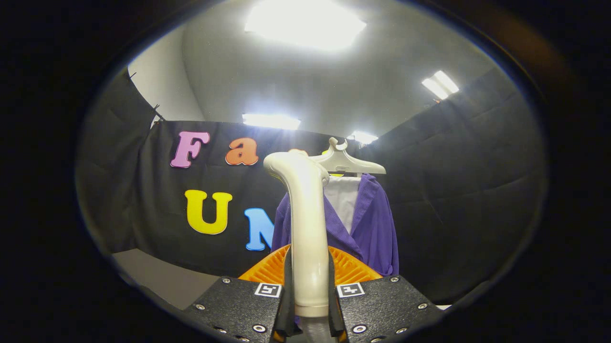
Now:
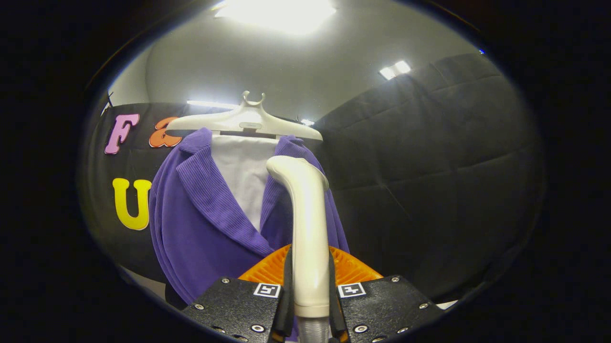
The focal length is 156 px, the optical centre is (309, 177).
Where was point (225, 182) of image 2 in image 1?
[333, 207]
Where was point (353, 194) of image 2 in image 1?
[404, 208]
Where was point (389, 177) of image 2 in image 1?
[432, 196]
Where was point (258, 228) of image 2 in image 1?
[350, 234]
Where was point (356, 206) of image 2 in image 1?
[406, 218]
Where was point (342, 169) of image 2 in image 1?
[397, 186]
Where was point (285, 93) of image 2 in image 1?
[338, 106]
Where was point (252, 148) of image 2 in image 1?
[346, 185]
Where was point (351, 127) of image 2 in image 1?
[404, 150]
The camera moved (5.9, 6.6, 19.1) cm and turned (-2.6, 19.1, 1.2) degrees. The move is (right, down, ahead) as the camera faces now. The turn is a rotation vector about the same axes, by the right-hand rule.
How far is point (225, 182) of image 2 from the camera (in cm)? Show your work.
Same point in image 1: (333, 207)
Lens distortion: too large to triangulate
Depth by eye ≈ 22.1 cm
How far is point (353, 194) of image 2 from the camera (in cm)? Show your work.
Same point in image 1: (404, 208)
Lens distortion: too large to triangulate
Depth by eye ≈ 72.5 cm
